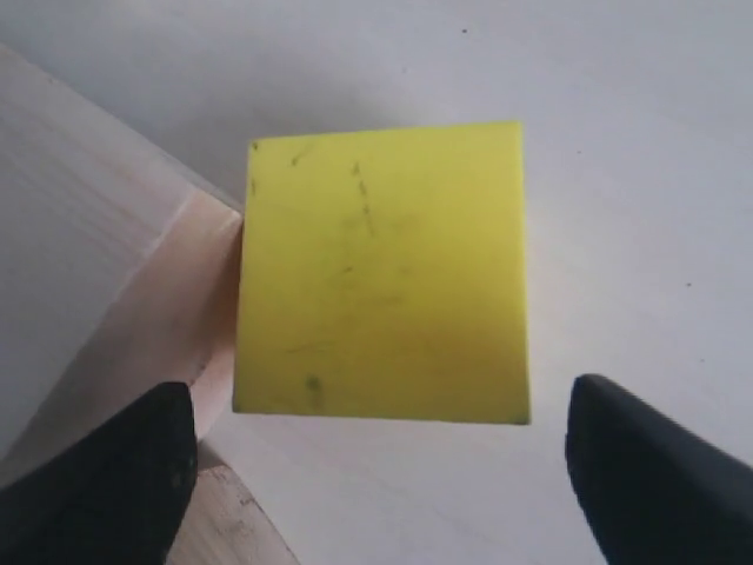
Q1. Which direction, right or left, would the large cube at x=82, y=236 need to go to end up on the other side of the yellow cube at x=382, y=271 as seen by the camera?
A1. Right

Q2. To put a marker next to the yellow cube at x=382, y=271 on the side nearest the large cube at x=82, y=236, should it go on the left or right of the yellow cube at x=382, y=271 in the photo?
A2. Left

